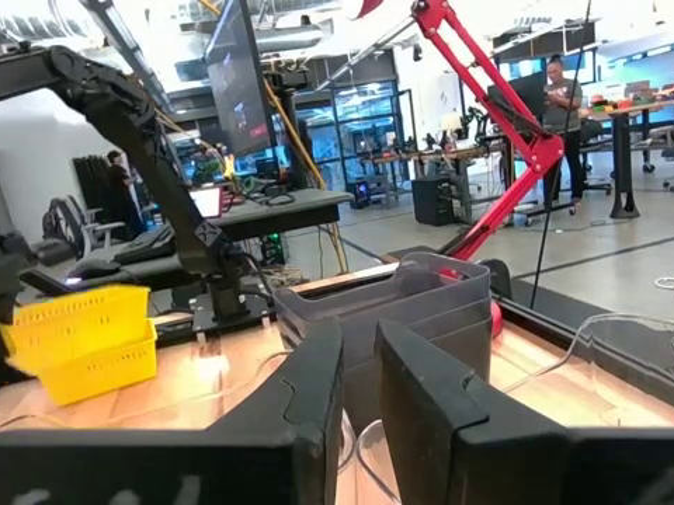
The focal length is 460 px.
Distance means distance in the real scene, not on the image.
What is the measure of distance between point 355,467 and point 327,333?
34.0 cm

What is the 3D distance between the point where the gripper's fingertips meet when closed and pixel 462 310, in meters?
0.347

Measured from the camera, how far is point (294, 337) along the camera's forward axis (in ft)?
1.470

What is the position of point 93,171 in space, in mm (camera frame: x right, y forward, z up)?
(-2117, 3865, 702)

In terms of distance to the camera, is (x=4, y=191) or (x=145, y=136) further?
(x=4, y=191)

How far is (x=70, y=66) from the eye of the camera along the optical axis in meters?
0.528

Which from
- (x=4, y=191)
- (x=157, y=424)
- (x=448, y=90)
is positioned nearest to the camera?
(x=157, y=424)

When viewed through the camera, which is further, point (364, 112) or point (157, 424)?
point (364, 112)

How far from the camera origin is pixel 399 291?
0.573m

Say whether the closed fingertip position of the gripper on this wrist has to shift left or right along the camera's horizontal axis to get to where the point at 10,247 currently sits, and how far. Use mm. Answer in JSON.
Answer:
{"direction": "left", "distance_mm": 342}

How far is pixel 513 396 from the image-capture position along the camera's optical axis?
1.500 ft

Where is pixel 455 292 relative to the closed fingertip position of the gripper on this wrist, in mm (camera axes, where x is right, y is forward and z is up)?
(104, 320, -18)

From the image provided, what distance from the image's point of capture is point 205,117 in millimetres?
4571

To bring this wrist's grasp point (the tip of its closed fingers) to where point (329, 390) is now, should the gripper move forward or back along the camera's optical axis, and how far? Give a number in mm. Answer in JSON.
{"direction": "back", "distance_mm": 40}

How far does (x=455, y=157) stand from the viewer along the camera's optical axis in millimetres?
4382

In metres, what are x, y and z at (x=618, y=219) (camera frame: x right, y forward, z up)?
(2.383, 3.912, 0.280)

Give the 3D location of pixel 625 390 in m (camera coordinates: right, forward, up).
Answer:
(0.275, 0.439, -0.132)

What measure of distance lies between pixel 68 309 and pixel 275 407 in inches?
23.59

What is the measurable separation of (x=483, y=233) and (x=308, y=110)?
15.521 ft

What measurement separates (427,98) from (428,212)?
1.431 m

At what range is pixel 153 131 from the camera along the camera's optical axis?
2.057 ft

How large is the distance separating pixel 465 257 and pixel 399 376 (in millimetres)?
584

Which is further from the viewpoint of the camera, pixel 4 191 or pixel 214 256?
pixel 4 191

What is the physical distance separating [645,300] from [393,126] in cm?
342.3

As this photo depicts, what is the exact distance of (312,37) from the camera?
15.896 feet

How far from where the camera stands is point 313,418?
61 millimetres

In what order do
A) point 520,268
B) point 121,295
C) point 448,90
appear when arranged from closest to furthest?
1. point 121,295
2. point 520,268
3. point 448,90
